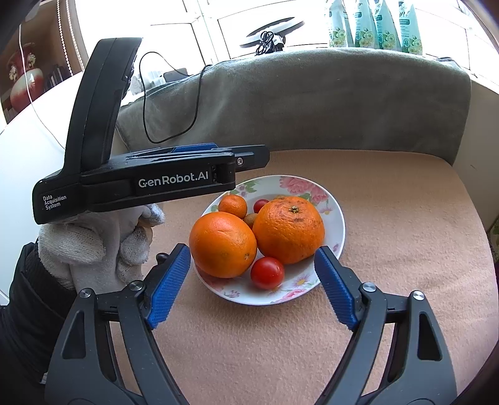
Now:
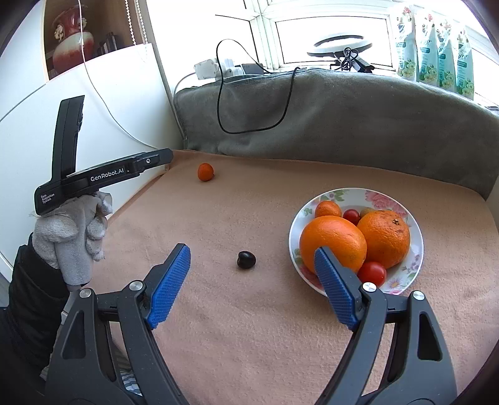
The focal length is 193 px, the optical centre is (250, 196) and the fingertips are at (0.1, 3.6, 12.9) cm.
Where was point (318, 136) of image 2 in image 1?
[231, 129]
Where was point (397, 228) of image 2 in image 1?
[293, 217]
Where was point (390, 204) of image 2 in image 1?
[308, 187]
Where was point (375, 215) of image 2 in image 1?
[271, 204]
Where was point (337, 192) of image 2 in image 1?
[248, 184]
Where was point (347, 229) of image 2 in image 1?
[223, 224]
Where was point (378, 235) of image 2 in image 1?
[267, 227]
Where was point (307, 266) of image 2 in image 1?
[203, 270]
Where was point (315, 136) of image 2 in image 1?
[228, 129]
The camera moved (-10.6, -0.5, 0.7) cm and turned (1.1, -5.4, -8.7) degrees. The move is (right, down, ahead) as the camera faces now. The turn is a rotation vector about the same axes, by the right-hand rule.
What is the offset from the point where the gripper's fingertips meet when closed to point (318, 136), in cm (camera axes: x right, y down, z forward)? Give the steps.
Match in image 1: (231, 129)
Lens distortion: too large to triangulate
Estimated depth ~ 31.8 cm
Right of the camera ~ 12.1 cm
Down from the camera ~ -10.7 cm
From the fingertips = (right, down, depth) - fingertips = (12.1, -10.7, 31.8) - (0.1, 3.6, 12.9) = (12.0, -14.3, 18.9) cm
If I closed now, would that point be between the fingertips? no
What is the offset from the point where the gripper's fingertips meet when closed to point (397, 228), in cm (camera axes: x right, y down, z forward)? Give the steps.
Match in image 1: (293, 217)
Lens distortion: too large to triangulate
Estimated depth ~ 16.1 cm
Right of the camera ~ 15.7 cm
Down from the camera ~ 3.4 cm
From the fingertips = (right, down, depth) - fingertips = (15.7, 3.4, 16.1) - (0.1, 3.6, 12.9) = (15.6, -0.2, 3.2) cm
If I closed now, would that point be between the fingertips? no
